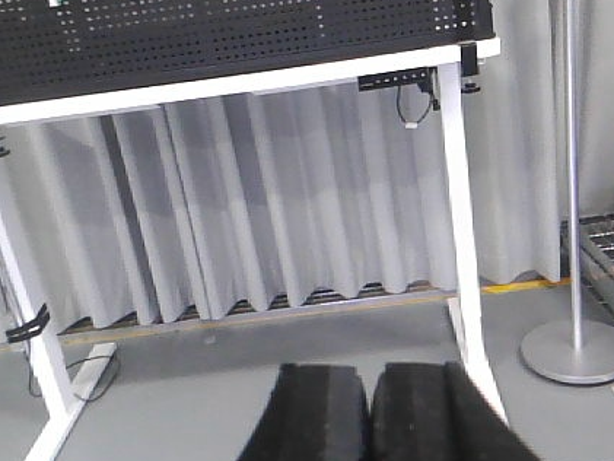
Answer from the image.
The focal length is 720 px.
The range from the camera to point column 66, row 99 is 133 cm.
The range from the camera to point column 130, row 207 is 214 cm.
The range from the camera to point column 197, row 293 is 220 cm.
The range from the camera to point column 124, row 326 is 229 cm.
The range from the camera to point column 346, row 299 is 221 cm.
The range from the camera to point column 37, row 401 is 201 cm.
